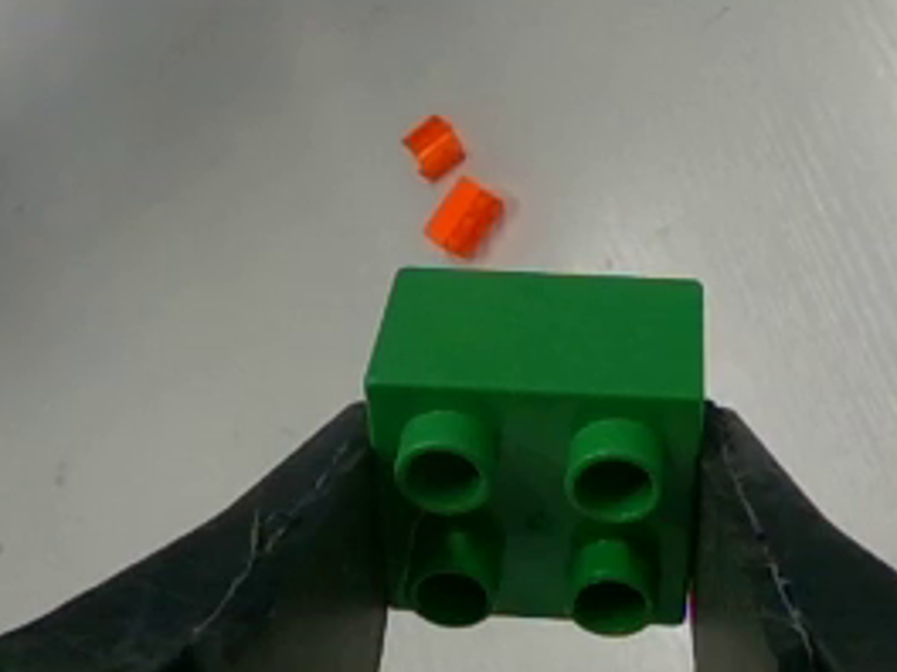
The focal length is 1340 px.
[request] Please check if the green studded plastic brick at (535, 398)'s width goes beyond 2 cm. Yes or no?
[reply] yes
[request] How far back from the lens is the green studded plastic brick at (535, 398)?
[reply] 122 mm
